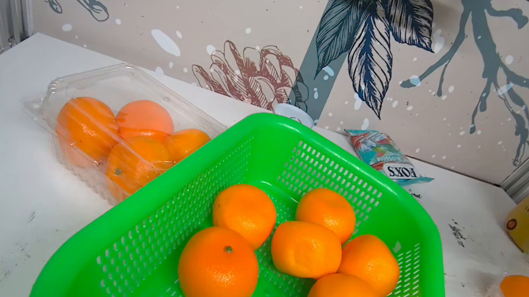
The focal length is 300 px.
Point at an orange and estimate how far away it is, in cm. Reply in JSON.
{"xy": [218, 266], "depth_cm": 26.5}
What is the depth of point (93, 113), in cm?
34.1
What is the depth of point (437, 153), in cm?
77.2
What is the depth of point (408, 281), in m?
0.318
